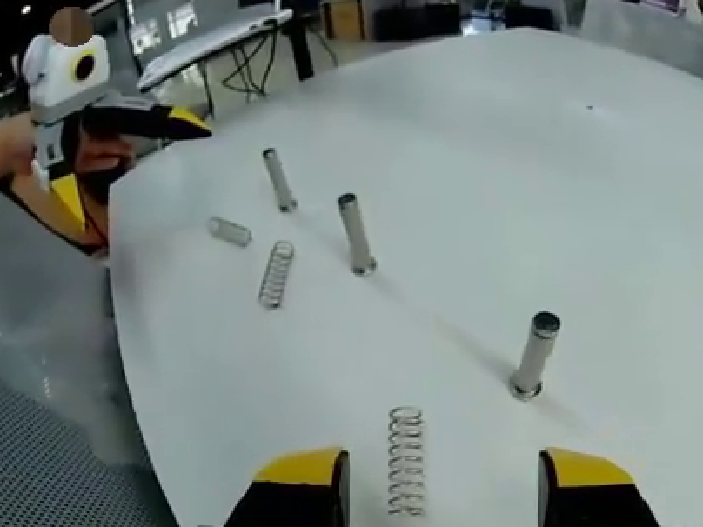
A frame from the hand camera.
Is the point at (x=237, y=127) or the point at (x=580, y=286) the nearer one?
The point at (x=580, y=286).

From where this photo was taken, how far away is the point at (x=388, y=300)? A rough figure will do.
Its depth is about 23 centimeters.

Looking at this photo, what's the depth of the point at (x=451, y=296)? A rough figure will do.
The point at (x=451, y=296) sits about 22 centimeters away.

